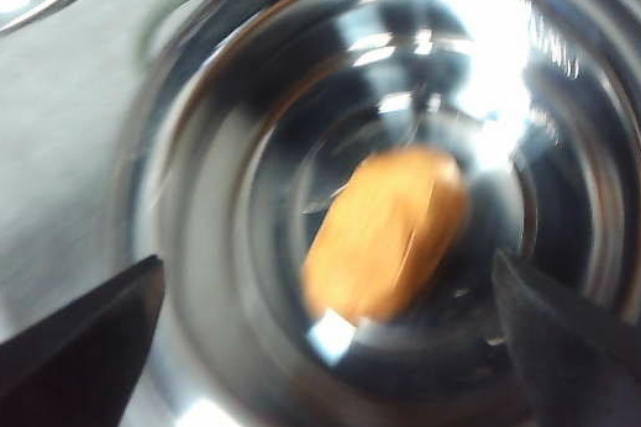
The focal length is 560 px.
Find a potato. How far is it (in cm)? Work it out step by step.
Pixel: (387, 233)
Opposite edges: (337, 312), (435, 150)
Size in the image = sqrt((435 - 337)^2 + (312 - 150)^2) = 189 px
True size ≈ 8.6 cm
Distance = focal length * true size / size in the image = 560 * 8.6 / 189 = 25.5 cm
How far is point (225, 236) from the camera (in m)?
0.30
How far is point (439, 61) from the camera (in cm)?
29.3
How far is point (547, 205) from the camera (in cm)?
28.3
